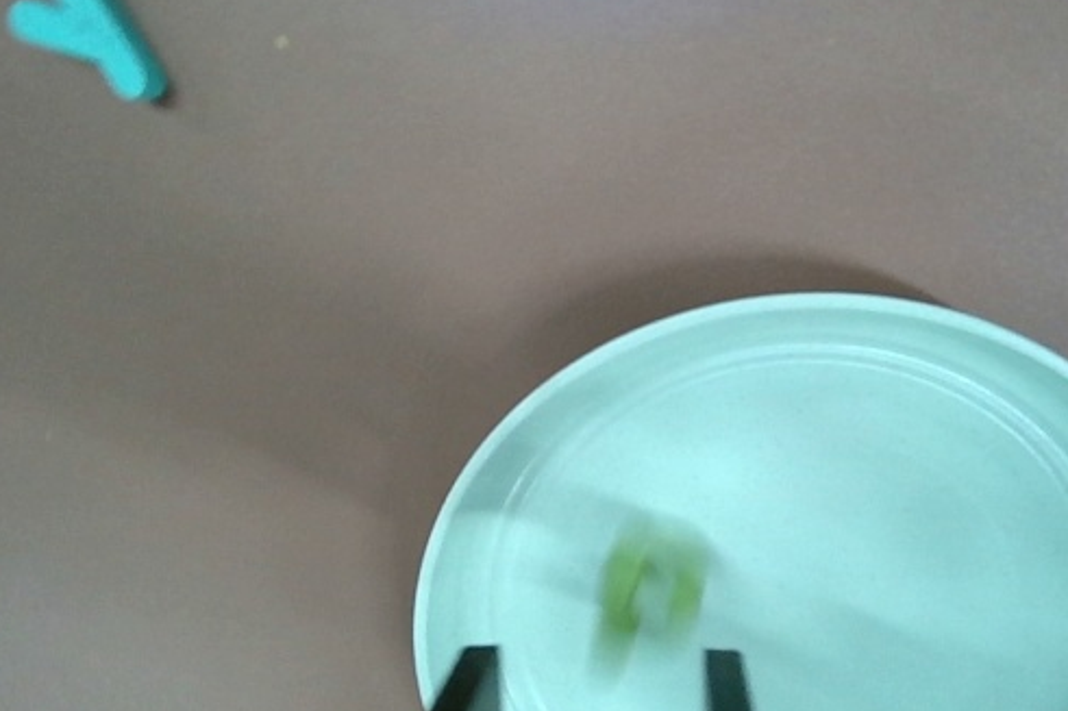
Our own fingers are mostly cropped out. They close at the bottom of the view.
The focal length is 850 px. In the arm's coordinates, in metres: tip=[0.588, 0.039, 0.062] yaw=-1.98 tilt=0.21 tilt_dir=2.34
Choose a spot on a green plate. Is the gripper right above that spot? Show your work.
Green plate: pixel (966, 568)
Where the gripper would land: (635, 549)
Gap right in the picture ~ 0.086 m
Gap up in the picture ~ -0.003 m
Picture right, in the arm's axes = (cos(yaw), sin(yaw)) = (cos(-1.98), sin(-1.98)) = (-0.398, -0.917)
Picture up, in the arm's axes = (-sin(yaw), cos(yaw)) = (0.917, -0.398)
Move = gap right * picture right + gap up * picture up = 0.086 * (-0.398, -0.917) + (-0.003) * (0.917, -0.398) = (-0.037, -0.078) m
Goal = tip + move = (0.588, 0.039) + (-0.037, -0.078) = (0.551, -0.039) m
Length of the move = sqrt((-0.037)**2 + (-0.078)**2) = 0.086 m
Lined up (within 0.02 m)? 0.086 >= 0.02, so no
